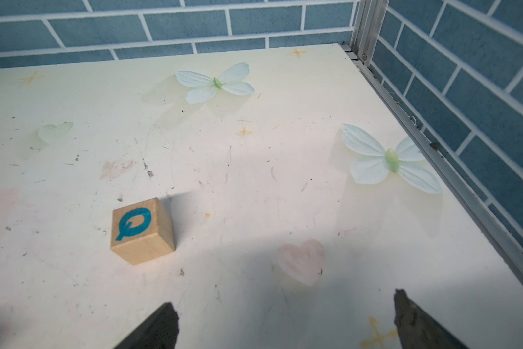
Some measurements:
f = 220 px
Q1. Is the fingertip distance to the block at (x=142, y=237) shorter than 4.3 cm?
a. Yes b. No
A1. b

